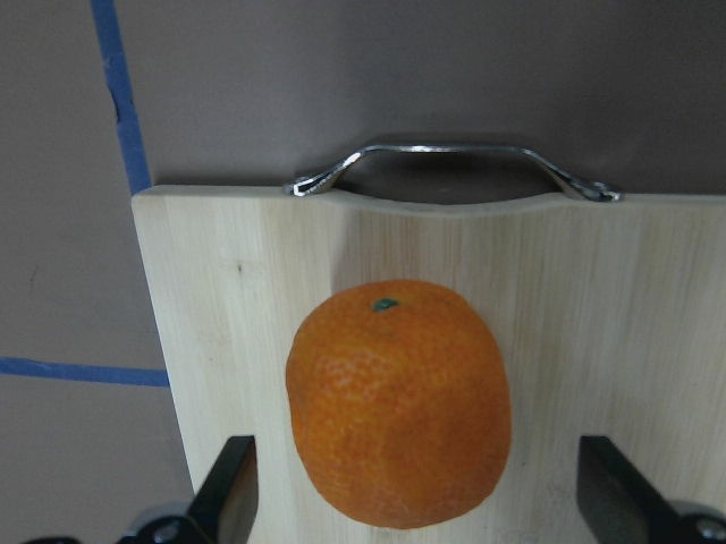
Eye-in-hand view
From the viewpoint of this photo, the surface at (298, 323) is 221 mm away.
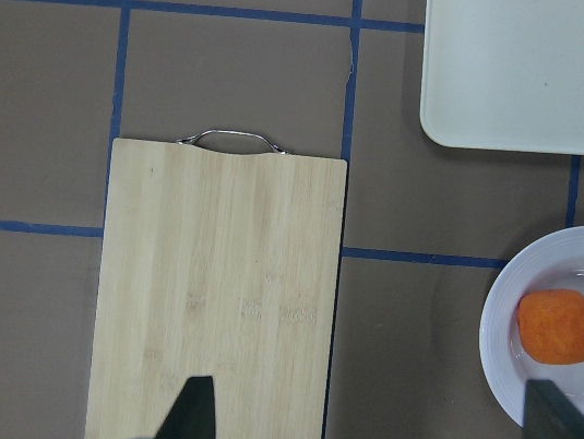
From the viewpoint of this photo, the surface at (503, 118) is 518 mm away.
